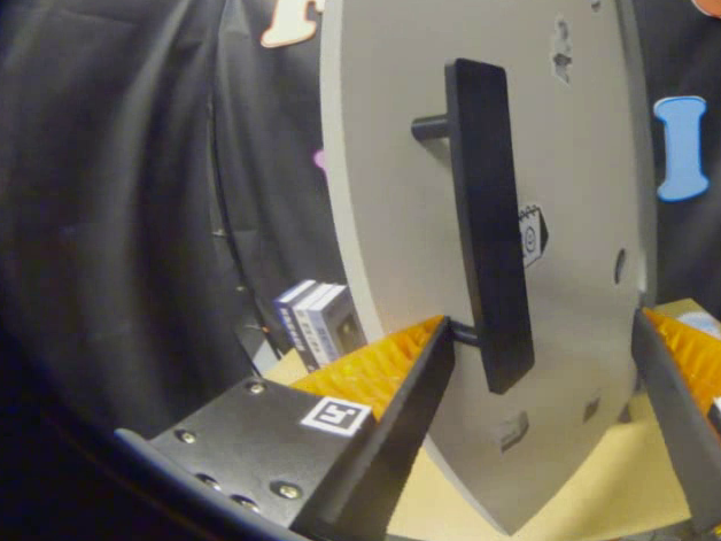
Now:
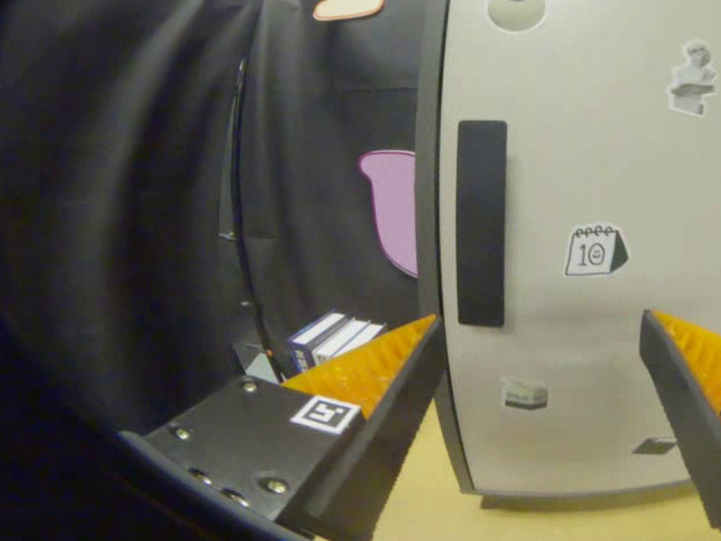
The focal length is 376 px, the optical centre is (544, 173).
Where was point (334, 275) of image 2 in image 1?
[306, 250]
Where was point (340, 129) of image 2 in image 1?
[296, 134]
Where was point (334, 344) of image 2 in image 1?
[309, 300]
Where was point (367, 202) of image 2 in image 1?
[324, 189]
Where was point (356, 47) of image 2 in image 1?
[298, 65]
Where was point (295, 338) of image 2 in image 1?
[279, 299]
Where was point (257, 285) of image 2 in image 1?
[247, 270]
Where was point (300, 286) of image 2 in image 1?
[281, 264]
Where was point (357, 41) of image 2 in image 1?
[298, 60]
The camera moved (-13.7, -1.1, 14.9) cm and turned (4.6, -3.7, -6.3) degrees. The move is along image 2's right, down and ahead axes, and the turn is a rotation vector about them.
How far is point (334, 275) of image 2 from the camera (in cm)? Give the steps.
In image 1: (306, 250)
Lens distortion: too large to triangulate
Estimated depth ≈ 65.8 cm
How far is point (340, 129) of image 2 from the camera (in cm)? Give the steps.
In image 1: (296, 134)
Lens distortion: too large to triangulate
Estimated depth ≈ 66.2 cm
